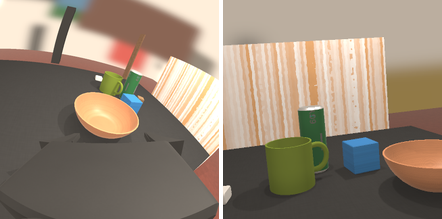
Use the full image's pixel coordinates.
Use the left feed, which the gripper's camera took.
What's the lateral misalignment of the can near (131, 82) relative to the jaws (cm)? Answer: 6.0 cm to the right
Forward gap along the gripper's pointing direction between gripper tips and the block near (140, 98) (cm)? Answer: 37.8 cm
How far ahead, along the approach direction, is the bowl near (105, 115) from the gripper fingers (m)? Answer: 0.200 m
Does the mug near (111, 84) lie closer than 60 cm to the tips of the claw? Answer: yes
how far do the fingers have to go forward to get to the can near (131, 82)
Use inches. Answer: 12.8 in
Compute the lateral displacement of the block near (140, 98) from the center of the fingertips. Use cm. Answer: 10.7 cm to the right
